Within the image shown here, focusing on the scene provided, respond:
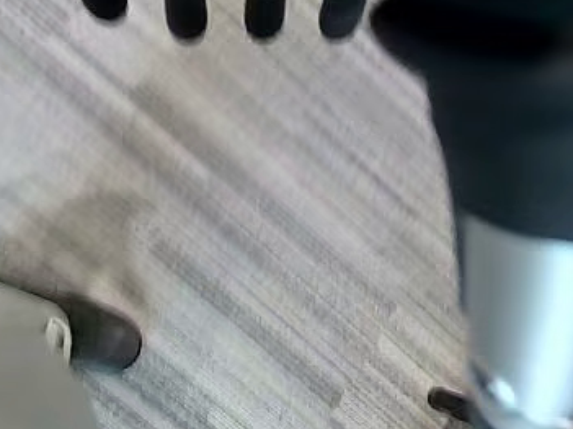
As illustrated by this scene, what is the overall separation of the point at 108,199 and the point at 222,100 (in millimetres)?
189

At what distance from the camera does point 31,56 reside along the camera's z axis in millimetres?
563

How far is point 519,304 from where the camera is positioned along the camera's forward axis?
0.309 feet

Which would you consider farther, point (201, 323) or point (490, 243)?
point (201, 323)

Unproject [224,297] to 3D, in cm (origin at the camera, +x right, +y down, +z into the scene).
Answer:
(-7.7, 10.1, 61.5)

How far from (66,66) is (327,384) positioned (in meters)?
0.498

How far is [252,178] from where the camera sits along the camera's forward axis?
642 millimetres

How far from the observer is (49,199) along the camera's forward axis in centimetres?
55.7

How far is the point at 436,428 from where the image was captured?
693 mm

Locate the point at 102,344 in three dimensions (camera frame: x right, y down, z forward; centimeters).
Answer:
(-19.7, 13.9, 53.0)

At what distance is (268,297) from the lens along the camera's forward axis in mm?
634

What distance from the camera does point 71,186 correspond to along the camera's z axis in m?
0.566

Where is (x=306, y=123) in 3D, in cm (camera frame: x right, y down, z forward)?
(2.4, -12.1, 67.7)

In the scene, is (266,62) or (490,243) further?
(266,62)

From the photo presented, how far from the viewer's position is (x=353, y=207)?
68.8 centimetres

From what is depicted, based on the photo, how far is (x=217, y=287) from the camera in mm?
613

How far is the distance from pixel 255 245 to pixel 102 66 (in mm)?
285

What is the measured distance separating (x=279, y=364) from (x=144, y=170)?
287mm

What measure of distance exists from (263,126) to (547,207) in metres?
0.591

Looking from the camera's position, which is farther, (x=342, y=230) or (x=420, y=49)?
(x=342, y=230)

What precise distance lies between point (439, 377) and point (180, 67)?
20.60 inches
